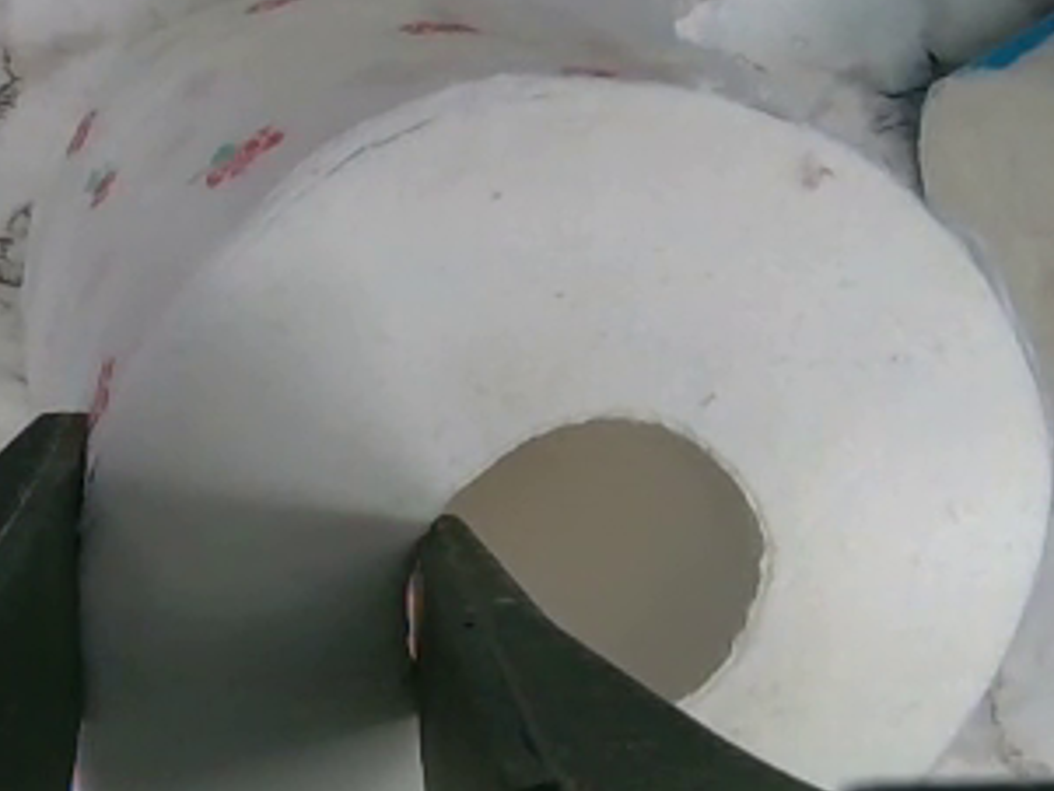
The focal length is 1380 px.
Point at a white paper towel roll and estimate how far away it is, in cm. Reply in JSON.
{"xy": [369, 267], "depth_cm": 12.5}
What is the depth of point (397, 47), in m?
0.148
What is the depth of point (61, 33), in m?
0.222
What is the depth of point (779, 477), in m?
0.141
